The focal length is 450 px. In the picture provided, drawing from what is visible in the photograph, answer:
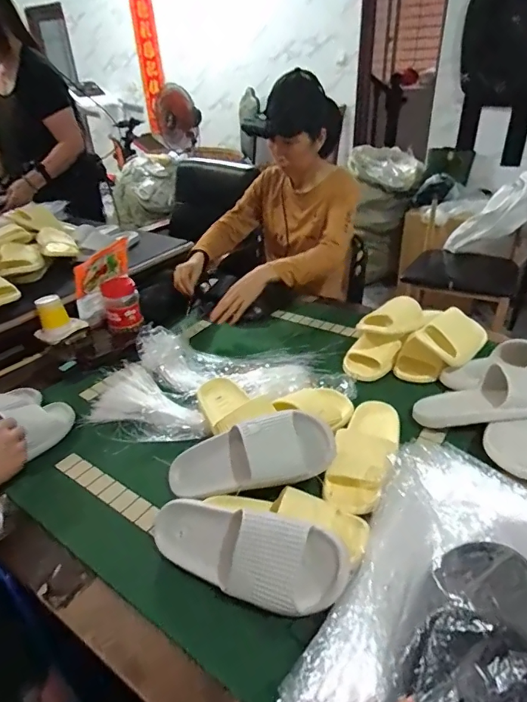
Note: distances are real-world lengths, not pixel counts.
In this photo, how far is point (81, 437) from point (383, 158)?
2.213 meters

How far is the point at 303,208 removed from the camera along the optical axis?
1.318 meters

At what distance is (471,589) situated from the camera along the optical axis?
462 millimetres

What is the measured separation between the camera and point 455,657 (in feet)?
1.371

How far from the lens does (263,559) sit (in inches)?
20.59

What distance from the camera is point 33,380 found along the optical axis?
998 millimetres

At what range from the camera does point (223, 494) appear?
2.170 ft

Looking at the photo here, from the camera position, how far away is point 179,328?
44.29 inches

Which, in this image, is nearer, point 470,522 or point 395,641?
point 395,641

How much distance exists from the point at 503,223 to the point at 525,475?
1.442 m

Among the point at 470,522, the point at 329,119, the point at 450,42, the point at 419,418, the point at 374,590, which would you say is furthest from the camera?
the point at 450,42

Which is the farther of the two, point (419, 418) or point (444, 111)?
point (444, 111)

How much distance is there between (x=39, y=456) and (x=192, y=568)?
1.232 ft

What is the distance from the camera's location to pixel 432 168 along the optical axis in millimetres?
2298

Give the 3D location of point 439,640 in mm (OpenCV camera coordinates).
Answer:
(172, 284, 437)

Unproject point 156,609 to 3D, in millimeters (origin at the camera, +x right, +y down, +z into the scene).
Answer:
(-134, 325, 561)

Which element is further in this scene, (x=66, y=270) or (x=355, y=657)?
(x=66, y=270)

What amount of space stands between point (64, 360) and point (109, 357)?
11.3cm

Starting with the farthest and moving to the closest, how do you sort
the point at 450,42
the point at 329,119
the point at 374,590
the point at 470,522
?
the point at 450,42
the point at 329,119
the point at 470,522
the point at 374,590

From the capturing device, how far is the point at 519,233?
178.4 cm

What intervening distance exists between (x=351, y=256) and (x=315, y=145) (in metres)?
0.354

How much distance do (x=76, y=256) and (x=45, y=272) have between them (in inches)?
4.56

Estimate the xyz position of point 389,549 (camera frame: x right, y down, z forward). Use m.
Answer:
(0.153, 0.240, 0.542)
